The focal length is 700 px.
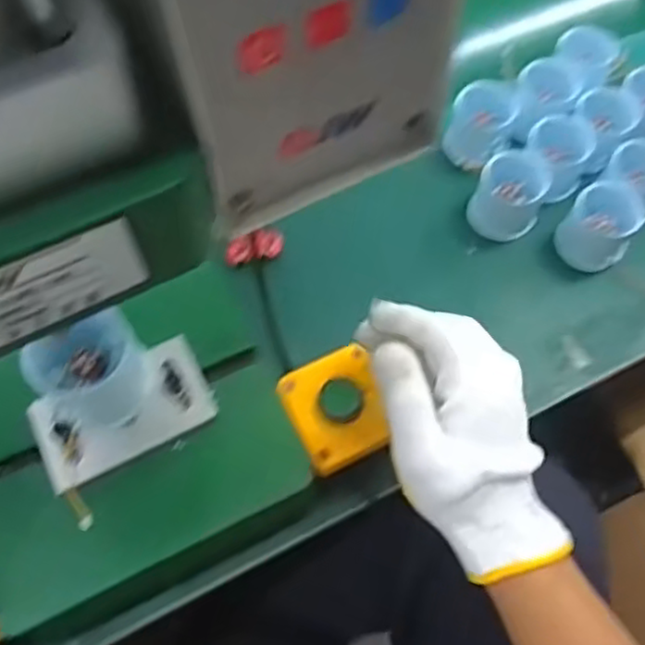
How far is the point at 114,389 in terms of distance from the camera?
387 millimetres

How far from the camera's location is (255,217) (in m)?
0.230

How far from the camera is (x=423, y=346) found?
38.7 cm

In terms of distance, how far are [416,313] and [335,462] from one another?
116 mm

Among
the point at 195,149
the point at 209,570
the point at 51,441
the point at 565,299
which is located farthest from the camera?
the point at 565,299

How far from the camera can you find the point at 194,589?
1.549ft

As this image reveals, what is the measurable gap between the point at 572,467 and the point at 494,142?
2.767 feet

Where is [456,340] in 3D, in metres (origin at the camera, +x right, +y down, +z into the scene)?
(0.075, 0.010, 0.389)

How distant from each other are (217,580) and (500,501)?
199 mm

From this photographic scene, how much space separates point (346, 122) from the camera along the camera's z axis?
0.216 meters

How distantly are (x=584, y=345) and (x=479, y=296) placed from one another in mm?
90

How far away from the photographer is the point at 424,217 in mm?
590

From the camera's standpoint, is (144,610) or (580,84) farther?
(580,84)

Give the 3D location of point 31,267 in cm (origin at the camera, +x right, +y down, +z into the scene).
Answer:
(-7.2, -1.4, 17.9)

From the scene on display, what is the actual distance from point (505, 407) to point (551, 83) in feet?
1.147

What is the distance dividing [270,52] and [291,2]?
1.4 cm

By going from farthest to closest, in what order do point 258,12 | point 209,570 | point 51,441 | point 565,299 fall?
point 565,299 → point 209,570 → point 51,441 → point 258,12

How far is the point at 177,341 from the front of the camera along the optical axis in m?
0.462

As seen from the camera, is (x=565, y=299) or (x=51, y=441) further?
(x=565, y=299)

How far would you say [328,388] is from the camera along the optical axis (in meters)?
0.463

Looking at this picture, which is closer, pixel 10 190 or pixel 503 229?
pixel 10 190

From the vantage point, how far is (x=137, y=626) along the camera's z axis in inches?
18.20

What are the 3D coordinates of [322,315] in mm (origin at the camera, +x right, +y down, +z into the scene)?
(1, -6, 582)
